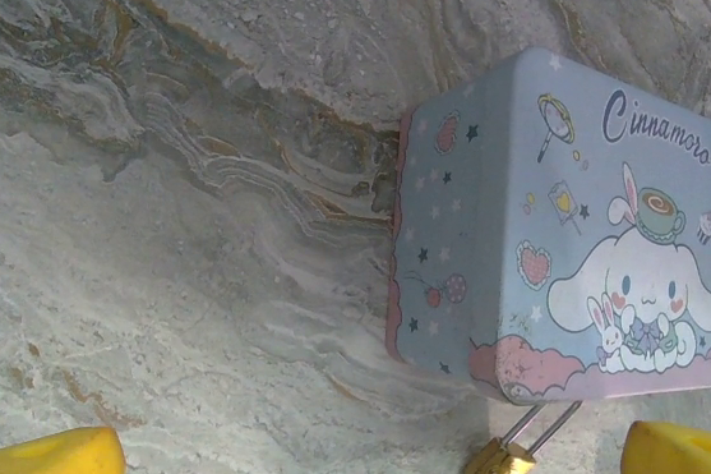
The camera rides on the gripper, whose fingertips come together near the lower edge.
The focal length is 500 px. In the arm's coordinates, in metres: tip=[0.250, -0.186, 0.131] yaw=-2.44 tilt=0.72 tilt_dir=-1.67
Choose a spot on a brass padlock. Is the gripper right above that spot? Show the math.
Brass padlock: at (499, 466)
Going straight down, the gripper lands at: (207, 364)
Gap right in the image ≈ 0.139 m
Gap up in the image ≈ -0.061 m
Image right, in the arm's axes = (cos(yaw), sin(yaw)) = (cos(-2.44), sin(-2.44)) = (-0.764, -0.645)
Image up, in the arm's axes = (-sin(yaw), cos(yaw)) = (0.645, -0.764)
Move = gap right · image right + gap up · image up = 0.139 · (-0.764, -0.645) + (-0.061) · (0.645, -0.764) = (-0.146, -0.043) m
New position = tip + move = (0.250, -0.186) + (-0.146, -0.043) = (0.104, -0.229) m
Length of the move = √((-0.146)² + (-0.043)²) = 0.152 m
Lined up (within 0.02 m)? 0.152 ≥ 0.02, so no
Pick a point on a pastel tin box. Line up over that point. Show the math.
Pastel tin box: at (573, 226)
Going straight down, the gripper lands at: (207, 364)
Gap right in the image ≈ 0.117 m
Gap up in the image ≈ 0.052 m
Image right, in the arm's axes = (cos(yaw), sin(yaw)) = (cos(-2.44), sin(-2.44)) = (-0.764, -0.645)
Image up, in the arm's axes = (-sin(yaw), cos(yaw)) = (0.645, -0.764)
Move = gap right · image right + gap up · image up = 0.117 · (-0.764, -0.645) + 0.052 · (0.645, -0.764) = (-0.056, -0.115) m
New position = tip + move = (0.250, -0.186) + (-0.056, -0.115) = (0.194, -0.301) m
Length of the move = √((-0.056)² + (-0.115)²) = 0.128 m
Already lined up (within 0.02 m)? 0.128 ≥ 0.02, so no
